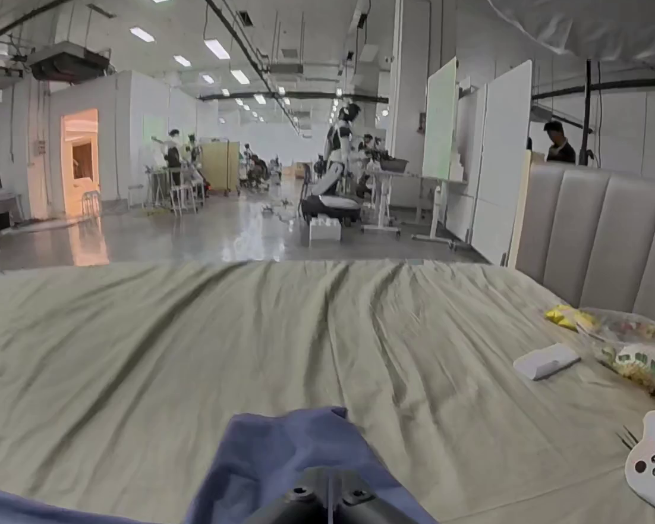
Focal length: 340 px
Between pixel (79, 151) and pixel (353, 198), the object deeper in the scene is pixel (79, 151).
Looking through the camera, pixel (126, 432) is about 0.289 metres away.
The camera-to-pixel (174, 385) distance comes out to 0.379 metres.
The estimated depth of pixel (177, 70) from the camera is 6.528 metres.
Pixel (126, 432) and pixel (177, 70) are 8.378 metres apart.
